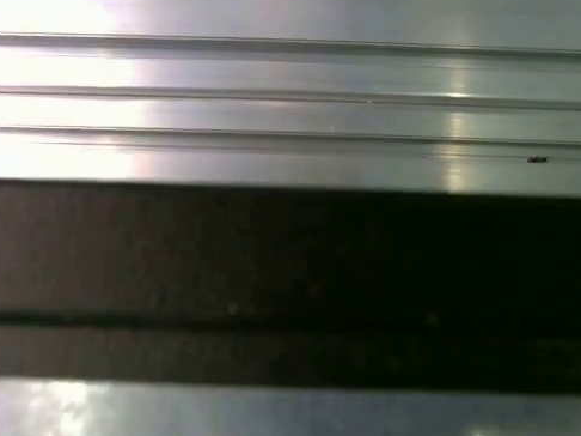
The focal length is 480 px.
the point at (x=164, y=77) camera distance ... 8.0 inches
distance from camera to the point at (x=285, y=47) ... 8.1 inches
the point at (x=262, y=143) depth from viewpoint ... 8.2 inches
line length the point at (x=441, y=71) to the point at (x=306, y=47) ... 2.3 inches
